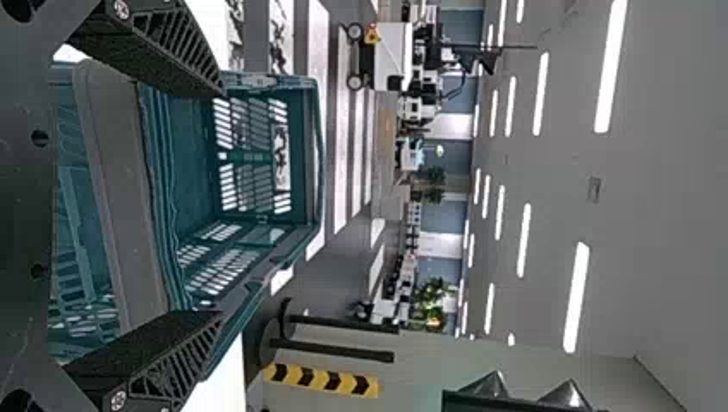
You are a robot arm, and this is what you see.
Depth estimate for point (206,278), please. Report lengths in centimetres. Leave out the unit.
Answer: 36.5
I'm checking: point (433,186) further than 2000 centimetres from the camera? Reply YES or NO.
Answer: NO
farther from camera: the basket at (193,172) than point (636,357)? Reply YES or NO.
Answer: NO
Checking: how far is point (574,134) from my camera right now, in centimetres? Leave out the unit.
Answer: 440.8
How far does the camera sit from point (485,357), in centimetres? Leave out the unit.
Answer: 279.9
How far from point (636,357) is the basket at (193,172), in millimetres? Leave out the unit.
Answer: 3496
